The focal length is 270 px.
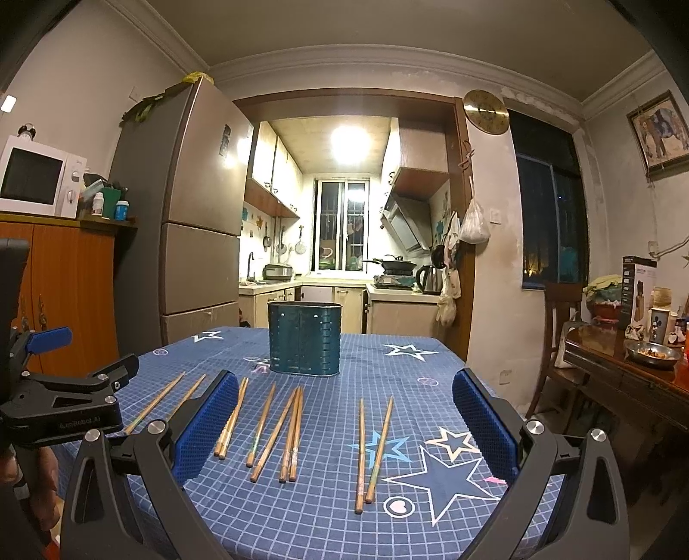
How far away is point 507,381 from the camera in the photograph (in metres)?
1.408

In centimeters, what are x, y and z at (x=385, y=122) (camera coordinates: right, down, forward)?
(38.2, -155.4, 202.9)

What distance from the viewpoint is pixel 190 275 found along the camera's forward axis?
95.6 cm

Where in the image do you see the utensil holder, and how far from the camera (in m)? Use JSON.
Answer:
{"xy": [305, 338], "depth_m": 0.501}

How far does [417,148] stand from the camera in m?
1.616

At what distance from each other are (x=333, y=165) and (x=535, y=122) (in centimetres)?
250.6

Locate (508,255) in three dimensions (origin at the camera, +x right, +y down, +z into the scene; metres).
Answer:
(0.984, -0.226, 1.357)

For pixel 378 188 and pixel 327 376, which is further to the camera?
pixel 378 188

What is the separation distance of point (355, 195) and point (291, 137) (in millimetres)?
1448

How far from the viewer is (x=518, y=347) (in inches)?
54.72

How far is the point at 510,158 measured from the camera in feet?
4.292

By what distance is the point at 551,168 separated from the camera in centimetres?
137.6

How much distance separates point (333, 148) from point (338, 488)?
3.083 metres

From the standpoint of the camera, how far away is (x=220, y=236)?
1.151 meters

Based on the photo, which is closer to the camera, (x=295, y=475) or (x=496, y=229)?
(x=295, y=475)

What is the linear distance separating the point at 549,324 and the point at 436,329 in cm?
80.0

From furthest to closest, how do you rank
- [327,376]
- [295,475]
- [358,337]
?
[358,337] → [327,376] → [295,475]

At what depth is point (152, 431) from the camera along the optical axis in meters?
0.060
